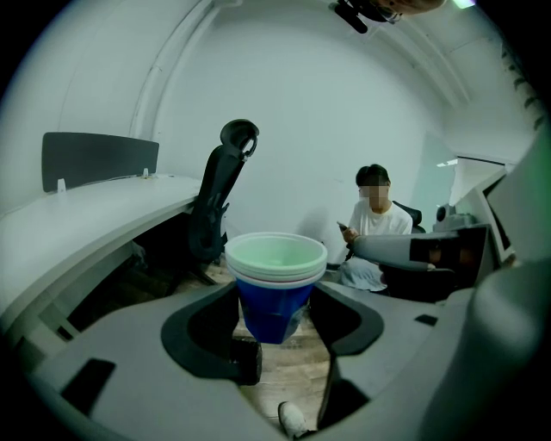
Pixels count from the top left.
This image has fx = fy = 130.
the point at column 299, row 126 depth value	0.999 m.
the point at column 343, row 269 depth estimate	0.669 m.
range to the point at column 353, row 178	1.209 m.
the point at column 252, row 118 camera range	0.931 m.
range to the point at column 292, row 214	1.281 m.
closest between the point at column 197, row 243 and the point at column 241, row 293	The point at column 241, row 293.
